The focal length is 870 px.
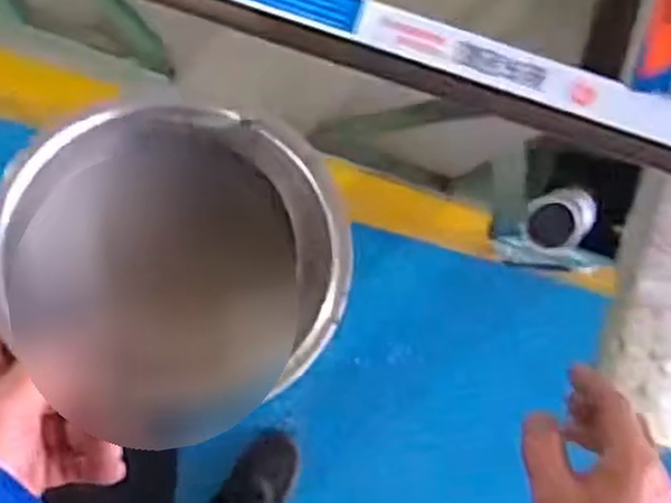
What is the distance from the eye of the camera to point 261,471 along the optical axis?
1351 millimetres

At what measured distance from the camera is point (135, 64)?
1322 mm

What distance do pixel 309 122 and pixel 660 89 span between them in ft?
2.825

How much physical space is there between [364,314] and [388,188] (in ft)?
0.669

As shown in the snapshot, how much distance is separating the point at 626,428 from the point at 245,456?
92.2 centimetres

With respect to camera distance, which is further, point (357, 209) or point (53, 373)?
point (357, 209)

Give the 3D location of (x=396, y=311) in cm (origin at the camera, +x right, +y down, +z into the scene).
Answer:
(9.5, 9.3, 136.9)

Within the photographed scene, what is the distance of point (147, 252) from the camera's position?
57.0cm

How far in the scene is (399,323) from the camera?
4.485 feet

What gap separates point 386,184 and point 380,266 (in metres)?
0.131

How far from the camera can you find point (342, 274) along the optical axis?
49.7cm

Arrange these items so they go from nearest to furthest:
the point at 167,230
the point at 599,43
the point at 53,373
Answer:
the point at 53,373 < the point at 167,230 < the point at 599,43

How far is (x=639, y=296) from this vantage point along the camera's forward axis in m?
0.647

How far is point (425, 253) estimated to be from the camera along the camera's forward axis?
1361mm

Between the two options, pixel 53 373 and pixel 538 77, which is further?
pixel 538 77

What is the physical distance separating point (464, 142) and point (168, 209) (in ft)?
2.602

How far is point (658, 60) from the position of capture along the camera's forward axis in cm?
57.8

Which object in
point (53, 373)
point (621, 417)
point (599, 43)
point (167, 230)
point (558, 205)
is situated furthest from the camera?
point (558, 205)

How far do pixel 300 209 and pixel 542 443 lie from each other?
7.83 inches

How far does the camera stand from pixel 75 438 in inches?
18.20

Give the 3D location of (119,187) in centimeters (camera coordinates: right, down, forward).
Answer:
(-14.0, -4.2, 56.3)

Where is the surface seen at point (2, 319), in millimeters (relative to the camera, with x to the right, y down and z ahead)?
(-181, 37, 471)

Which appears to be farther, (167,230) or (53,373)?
(167,230)
